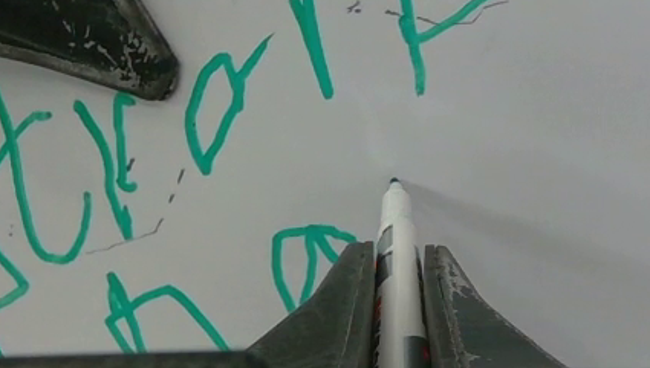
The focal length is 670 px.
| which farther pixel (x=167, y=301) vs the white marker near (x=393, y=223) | pixel (x=167, y=301) |
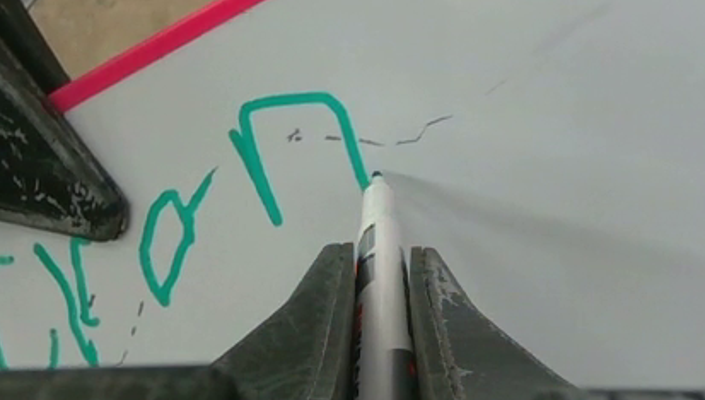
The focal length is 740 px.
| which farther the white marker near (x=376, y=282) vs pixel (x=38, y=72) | pixel (x=38, y=72) |
